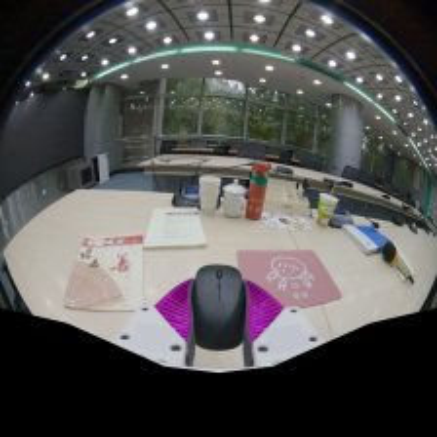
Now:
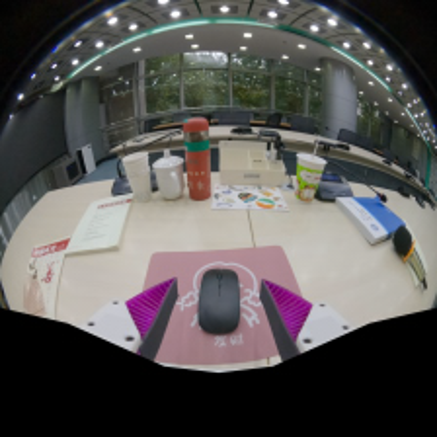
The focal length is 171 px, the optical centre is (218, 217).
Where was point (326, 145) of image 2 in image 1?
[332, 182]
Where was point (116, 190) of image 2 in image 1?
[177, 202]
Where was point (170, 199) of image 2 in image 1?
[232, 217]
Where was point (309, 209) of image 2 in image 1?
[325, 232]
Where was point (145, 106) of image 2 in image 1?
[161, 125]
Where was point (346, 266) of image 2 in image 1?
[351, 263]
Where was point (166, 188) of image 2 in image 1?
[232, 208]
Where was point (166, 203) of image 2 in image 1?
[229, 219]
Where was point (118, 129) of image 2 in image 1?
[131, 144]
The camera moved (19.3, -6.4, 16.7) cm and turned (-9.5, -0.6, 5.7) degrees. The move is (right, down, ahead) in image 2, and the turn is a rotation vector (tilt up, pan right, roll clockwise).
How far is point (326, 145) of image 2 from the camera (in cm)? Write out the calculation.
Match in image 1: (332, 182)
Lens distortion: too large to triangulate
Depth ~ 138.8 cm
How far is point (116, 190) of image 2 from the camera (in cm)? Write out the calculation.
Match in image 1: (177, 202)
Lens distortion: too large to triangulate
Depth ~ 52.9 cm
